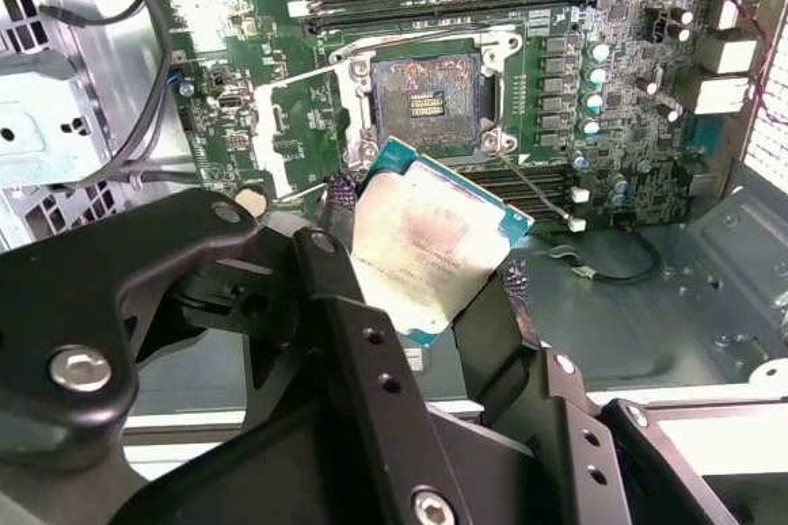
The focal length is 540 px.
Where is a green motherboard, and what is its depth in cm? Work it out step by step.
Location: (536, 69)
Opposite edges: (176, 97), (673, 97)
Span in pixels = 673 - 176 = 497 px
True span ≈ 28.0 cm
Distance from the camera = focal length · true span / span in pixels = 540 · 28.0 / 497 = 30.4 cm
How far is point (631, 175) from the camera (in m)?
0.325
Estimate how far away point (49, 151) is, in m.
0.239
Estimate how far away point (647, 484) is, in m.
0.097
